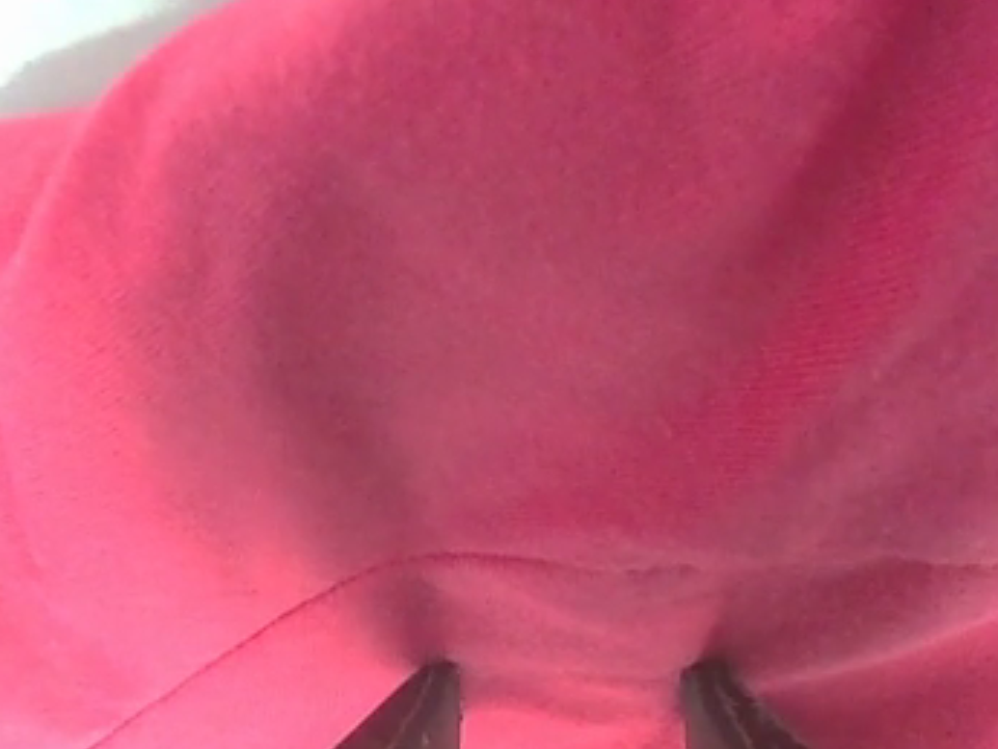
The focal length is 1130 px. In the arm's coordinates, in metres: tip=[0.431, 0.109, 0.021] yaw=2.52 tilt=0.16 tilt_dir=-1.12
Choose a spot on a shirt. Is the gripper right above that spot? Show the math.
Shirt: pixel (606, 276)
Spot straight below the gripper: (561, 677)
Offset right in the image ≈ 0.004 m
Offset up in the image ≈ 0.060 m
Image right, in the arm's axes = (cos(yaw), sin(yaw)) = (cos(2.52), sin(2.52)) = (-0.813, 0.582)
Image up, in the arm's axes = (-sin(yaw), cos(yaw)) = (-0.582, -0.813)
Move = offset right * image right + offset up * image up = 0.004 * (-0.813, 0.582) + 0.060 * (-0.582, -0.813) = (-0.038, -0.046) m
New position = tip + move = (0.431, 0.109) + (-0.038, -0.046) = (0.393, 0.063) m
Length of the move = sqrt((-0.038)^2 + (-0.046)^2) = 0.060 m
Lined up (within 0.02 m)? 0.060 >= 0.02, so no
